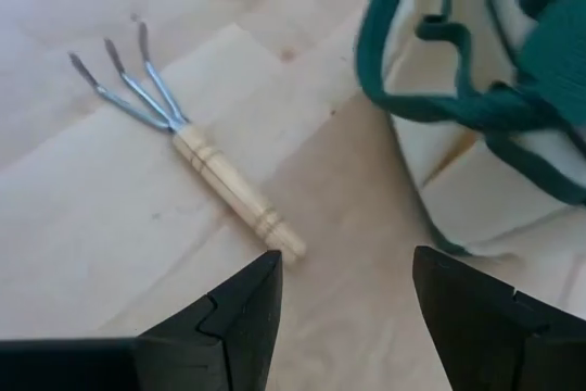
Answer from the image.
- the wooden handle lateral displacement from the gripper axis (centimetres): 4 to the left
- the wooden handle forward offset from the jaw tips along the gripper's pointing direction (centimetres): 6
